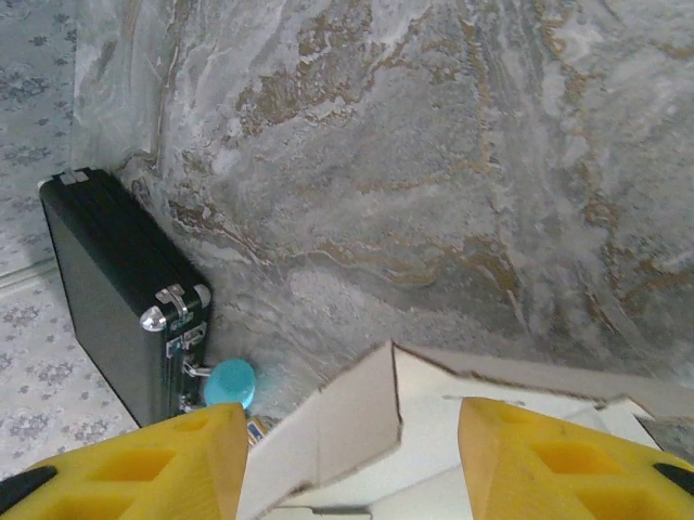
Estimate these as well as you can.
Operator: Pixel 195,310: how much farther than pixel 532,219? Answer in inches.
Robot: 8.1
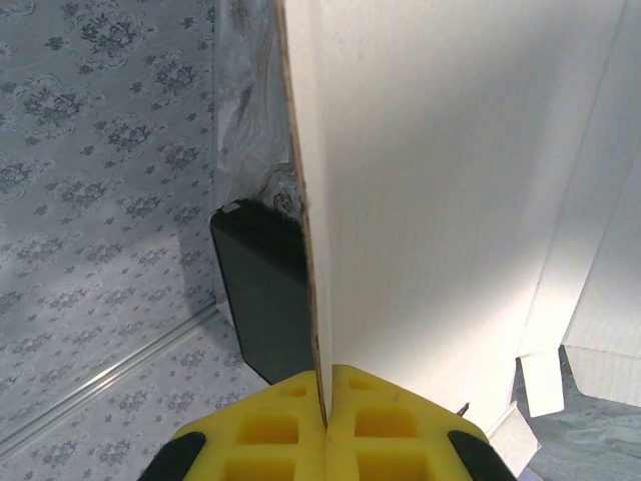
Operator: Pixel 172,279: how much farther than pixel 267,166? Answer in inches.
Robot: 9.9
